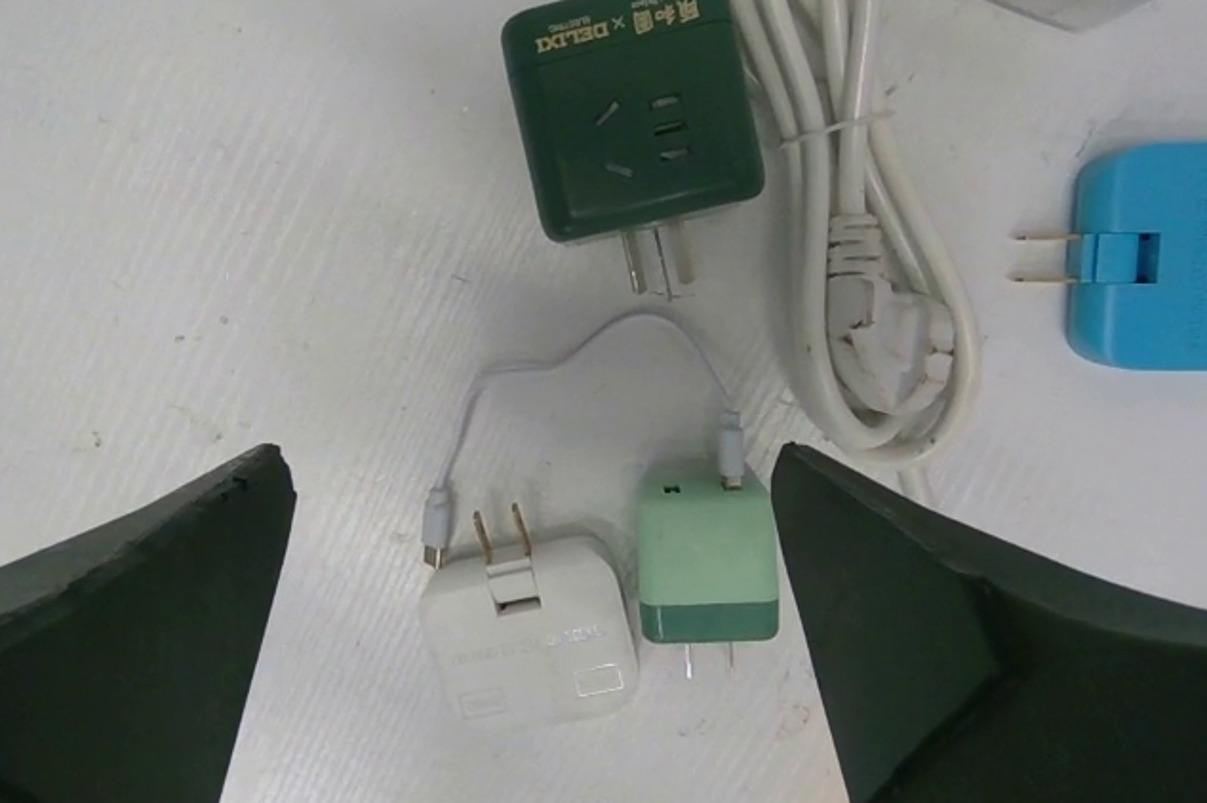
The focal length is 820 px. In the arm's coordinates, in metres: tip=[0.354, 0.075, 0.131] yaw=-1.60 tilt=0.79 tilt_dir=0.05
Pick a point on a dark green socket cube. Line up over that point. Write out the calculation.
Dark green socket cube: pixel (621, 52)
Spot straight below the gripper: (568, 387)
Error right in the image ≈ 0.015 m
Error up in the image ≈ 0.086 m
Image right, in the arm's axes = (cos(yaw), sin(yaw)) = (cos(-1.60), sin(-1.60)) = (-0.029, -1.000)
Image up, in the arm's axes = (-sin(yaw), cos(yaw)) = (1.000, -0.029)
Move = error right · image right + error up · image up = 0.015 · (-0.029, -1.000) + 0.086 · (1.000, -0.029) = (0.086, -0.017) m
New position = tip + move = (0.354, 0.075) + (0.086, -0.017) = (0.440, 0.058) m
Distance to move = √(0.086² + (-0.017)²) = 0.088 m
Lined up before the move (within 0.02 m)? 0.088 ≥ 0.02, so no
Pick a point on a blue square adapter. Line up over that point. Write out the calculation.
Blue square adapter: pixel (1188, 242)
Spot straight below the gripper: (568, 387)
Error right in the image ≈ 0.174 m
Error up in the image ≈ 0.044 m
Image right, in the arm's axes = (cos(yaw), sin(yaw)) = (cos(-1.60), sin(-1.60)) = (-0.029, -1.000)
Image up, in the arm's axes = (-sin(yaw), cos(yaw)) = (1.000, -0.029)
Move = error right · image right + error up · image up = 0.174 · (-0.029, -1.000) + 0.044 · (1.000, -0.029) = (0.039, -0.175) m
New position = tip + move = (0.354, 0.075) + (0.039, -0.175) = (0.393, -0.100) m
Distance to move = √(0.039² + (-0.175)²) = 0.179 m
Lined up before the move (within 0.02 m)? 0.179 ≥ 0.02, so no
